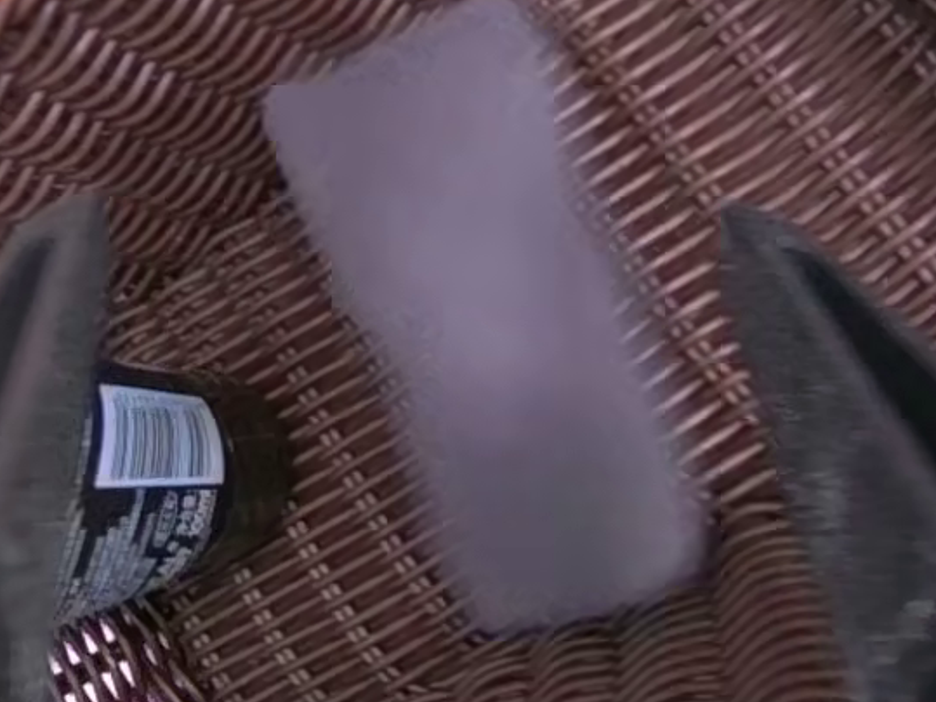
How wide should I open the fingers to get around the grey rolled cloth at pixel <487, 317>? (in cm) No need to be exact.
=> I'd put it at 6 centimeters.
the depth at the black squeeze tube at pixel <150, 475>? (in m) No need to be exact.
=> Somewhere near 0.23 meters.
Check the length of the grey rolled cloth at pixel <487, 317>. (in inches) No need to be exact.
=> About 5 inches, I think.
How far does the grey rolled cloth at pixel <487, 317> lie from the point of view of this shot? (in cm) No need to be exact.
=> 26 centimeters.
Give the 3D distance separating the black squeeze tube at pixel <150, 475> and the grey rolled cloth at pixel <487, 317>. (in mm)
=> Somewhere around 84 millimeters.
